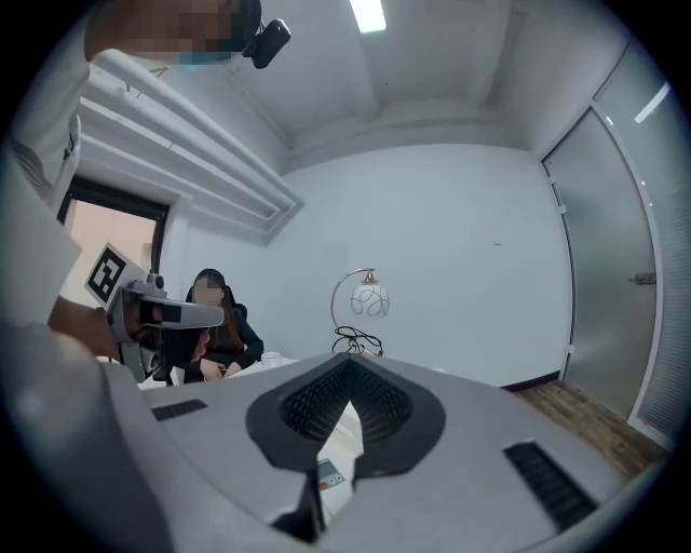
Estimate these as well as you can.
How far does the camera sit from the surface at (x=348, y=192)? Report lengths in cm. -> ~152.6 centimeters
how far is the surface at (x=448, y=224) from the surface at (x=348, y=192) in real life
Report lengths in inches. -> ~38.8 inches
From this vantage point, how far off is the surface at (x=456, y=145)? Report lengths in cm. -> ~123.6 centimeters
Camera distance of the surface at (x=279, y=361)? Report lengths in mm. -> ~541 millimeters
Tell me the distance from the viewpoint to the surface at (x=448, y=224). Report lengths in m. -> ~1.240 meters
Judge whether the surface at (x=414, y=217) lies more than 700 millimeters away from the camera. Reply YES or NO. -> YES
